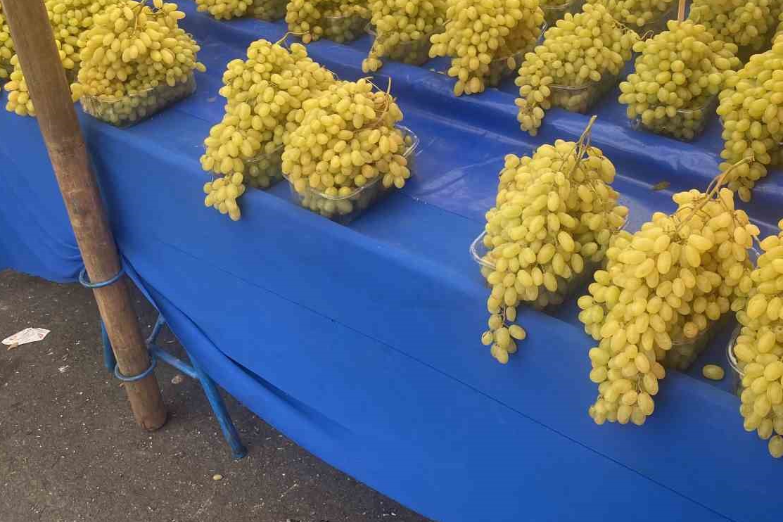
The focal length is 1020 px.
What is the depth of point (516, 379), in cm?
110.0
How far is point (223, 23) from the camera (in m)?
1.649
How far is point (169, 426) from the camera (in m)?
1.648
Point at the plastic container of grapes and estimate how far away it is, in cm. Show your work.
Position in the image: (359, 195)
Edge pixels: (312, 212), (418, 147)
Size in the image = √((418 − 312)² + (212 − 147)²) = 124 px
Physical size ≈ 15.2 cm
Distance from the camera = focal length × physical size ÷ size in the image = 1020 × 15.2 ÷ 124 = 125.0 cm
